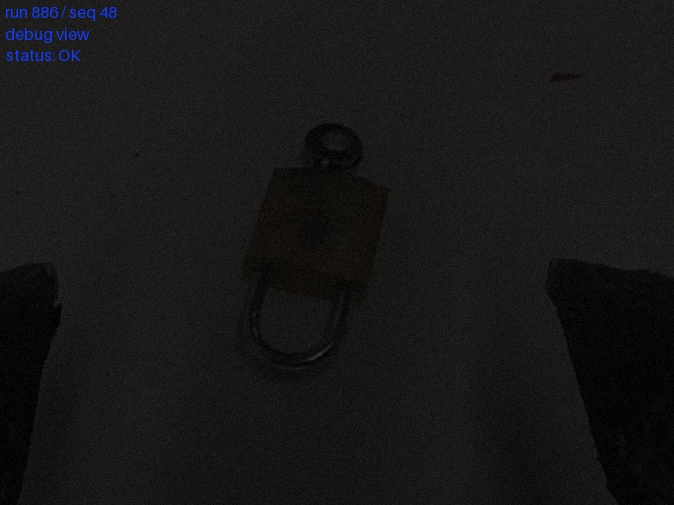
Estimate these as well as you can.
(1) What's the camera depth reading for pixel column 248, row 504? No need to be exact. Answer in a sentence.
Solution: Pixel column 248, row 504 sits about 0.12 m away.
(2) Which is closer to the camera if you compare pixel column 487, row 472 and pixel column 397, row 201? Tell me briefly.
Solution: pixel column 487, row 472
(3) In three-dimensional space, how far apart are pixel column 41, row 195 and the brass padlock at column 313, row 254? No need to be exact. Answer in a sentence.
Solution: I get 0.06 m.
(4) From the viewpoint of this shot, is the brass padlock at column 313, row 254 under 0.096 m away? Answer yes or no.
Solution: no
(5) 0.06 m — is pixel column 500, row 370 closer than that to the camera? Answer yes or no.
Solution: no
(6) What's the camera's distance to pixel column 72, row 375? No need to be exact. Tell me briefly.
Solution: 0.13 m, roughly.
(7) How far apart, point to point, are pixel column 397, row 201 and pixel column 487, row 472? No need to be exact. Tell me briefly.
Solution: Approximately 0.05 m.
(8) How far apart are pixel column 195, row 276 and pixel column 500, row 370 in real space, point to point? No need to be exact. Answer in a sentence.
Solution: My estimate is 0.06 m.
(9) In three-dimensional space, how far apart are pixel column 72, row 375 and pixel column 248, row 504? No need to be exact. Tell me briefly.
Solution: Estimated: 0.04 m.
